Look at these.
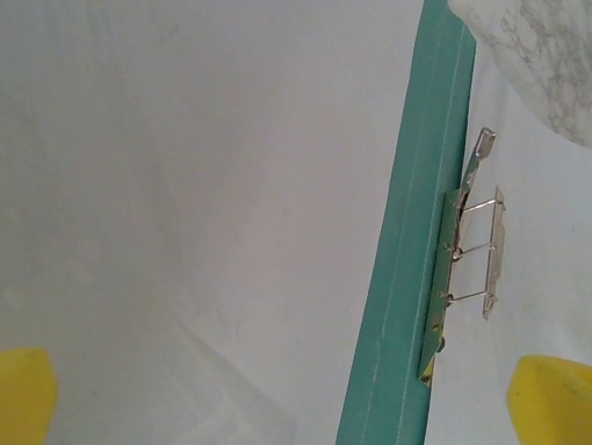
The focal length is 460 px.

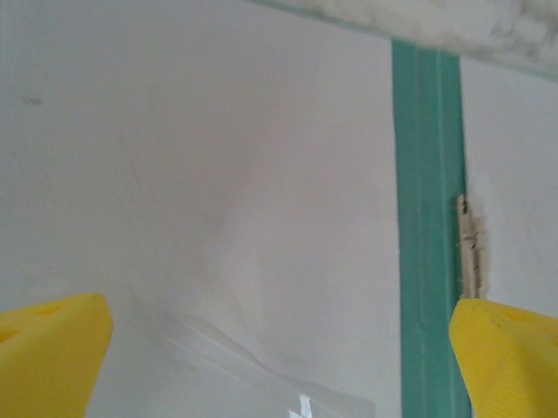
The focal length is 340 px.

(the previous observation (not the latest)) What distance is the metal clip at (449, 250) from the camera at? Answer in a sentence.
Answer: The camera is separated from the metal clip at (449, 250) by 23.2 centimeters.
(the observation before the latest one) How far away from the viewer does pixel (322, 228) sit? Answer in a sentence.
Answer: Along the camera's viewing axis, pixel (322, 228) is 17.6 centimeters out.
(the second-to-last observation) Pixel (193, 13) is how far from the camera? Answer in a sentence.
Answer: The z-distance from the camera to pixel (193, 13) is 14.3 centimeters.
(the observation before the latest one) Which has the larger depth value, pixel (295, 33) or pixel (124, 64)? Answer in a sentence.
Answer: Measured from the camera, the farther of pixel (295, 33) and pixel (124, 64) is pixel (295, 33).
